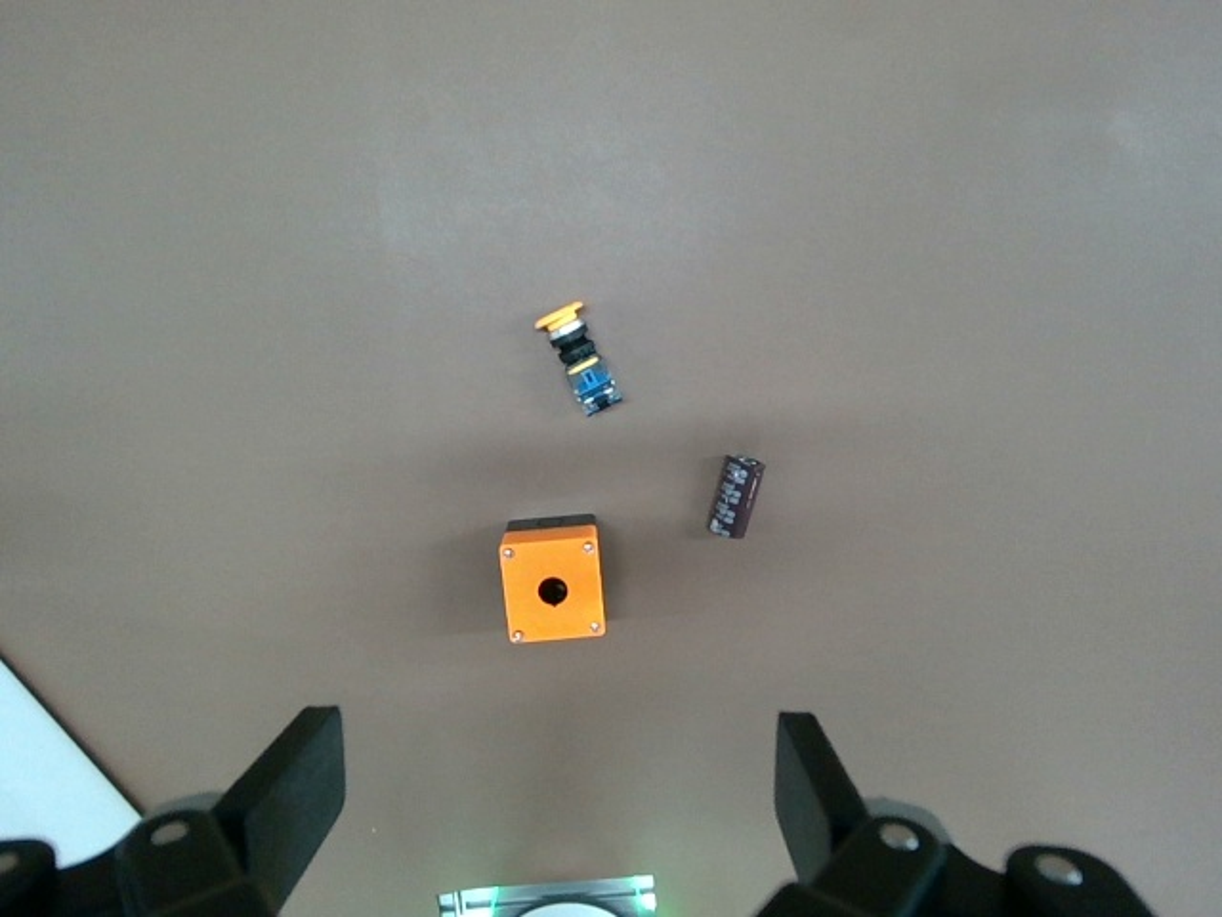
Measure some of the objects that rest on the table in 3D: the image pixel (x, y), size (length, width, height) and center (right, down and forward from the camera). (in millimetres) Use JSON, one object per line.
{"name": "orange square box", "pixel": [550, 568], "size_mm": [81, 71, 62], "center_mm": [-44, 88, 573]}

